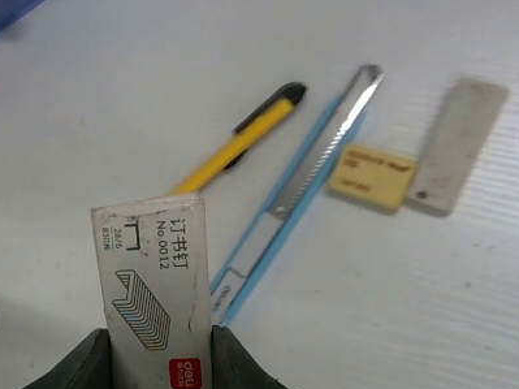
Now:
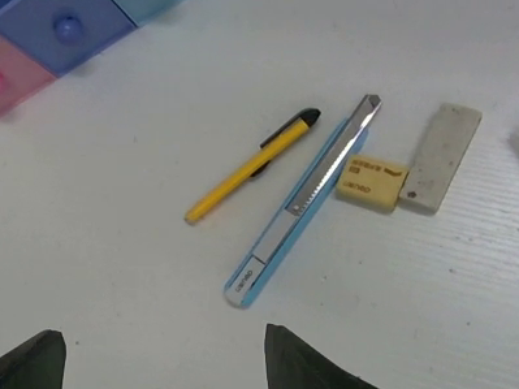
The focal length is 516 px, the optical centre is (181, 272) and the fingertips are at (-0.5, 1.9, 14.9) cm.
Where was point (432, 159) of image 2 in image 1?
[447, 150]
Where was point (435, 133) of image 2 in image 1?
[451, 117]
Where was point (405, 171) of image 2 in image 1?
[413, 165]
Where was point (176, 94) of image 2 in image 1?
[128, 62]
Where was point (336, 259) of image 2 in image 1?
[329, 270]
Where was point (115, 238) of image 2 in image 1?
[66, 242]
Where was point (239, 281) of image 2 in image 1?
[216, 299]
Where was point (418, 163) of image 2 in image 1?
[429, 155]
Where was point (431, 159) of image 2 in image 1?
[446, 150]
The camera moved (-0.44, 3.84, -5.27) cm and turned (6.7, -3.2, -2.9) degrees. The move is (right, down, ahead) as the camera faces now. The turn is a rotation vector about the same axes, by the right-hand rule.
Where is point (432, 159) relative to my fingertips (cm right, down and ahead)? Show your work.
Same point in image 1: (447, 150)
Lens distortion: small
Without the rotation = (447, 150) rotated by (-6.7, 3.2, 2.9) degrees = (483, 224)
Disparity in y = 224 - 159 = 65 px
Pixels from centre = 224 - 272 = -48 px
Depth = (focal length × move down - pixels from centre × move ahead) / disparity = (516 × 3.84 - (-48) × (-5.27)) / 65 = (1981.44 - 252.96) / 65 = 1728.48 / 65 = 26.6 cm
Right of the camera ≈ 13.1 cm
Down from the camera ≈ -5.9 cm
Offset = (right, down, depth) - fingertips = (13.1, -5.9, 26.6) - (-0.5, 1.9, 14.9) = (13.6, -7.8, 11.7) cm
Between the fingers? no
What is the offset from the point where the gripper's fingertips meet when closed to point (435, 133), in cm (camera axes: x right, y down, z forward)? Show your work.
Same point in image 1: (451, 117)
Lens distortion: small
Without the rotation = (451, 117) rotated by (-6.7, 3.2, 2.9) degrees = (487, 192)
Disparity in y = 192 - 133 = 59 px
Pixels from centre = 192 - 272 = -80 px
Depth = (focal length × move down - pixels from centre × move ahead) / disparity = (516 × 3.84 - (-80) × (-5.27)) / 59 = (1981.44 - 421.6) / 59 = 1559.84 / 59 = 26.4 cm
Right of the camera = (x - centre x) × depth / focal length = (435 - 181) × 26.4 / 516 = 13.0 cm
Down from the camera = (y - centre y) × depth / focal length = (133 - 272) × 26.4 / 516 = -7.1 cm
Offset = (right, down, depth) - fingertips = (13.0, -7.1, 26.4) - (-0.5, 1.9, 14.9) = (13.5, -9.0, 11.5) cm
Between the fingers? no
